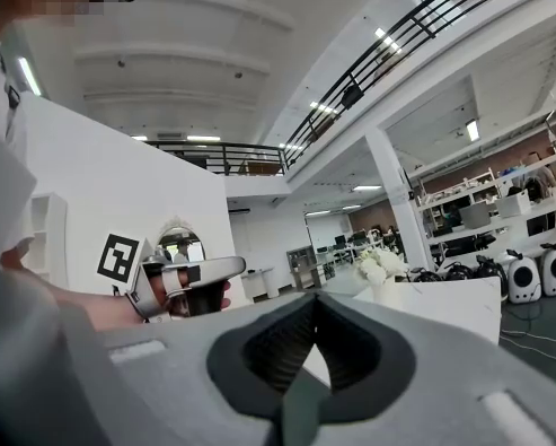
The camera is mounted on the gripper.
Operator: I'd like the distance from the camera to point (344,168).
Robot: I'd say 3.51 meters.
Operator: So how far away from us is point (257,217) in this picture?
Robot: That's 4.87 meters.
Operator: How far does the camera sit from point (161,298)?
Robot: Roughly 0.19 meters from the viewpoint.
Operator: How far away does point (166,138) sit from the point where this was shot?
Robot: I'd estimate 5.34 meters.
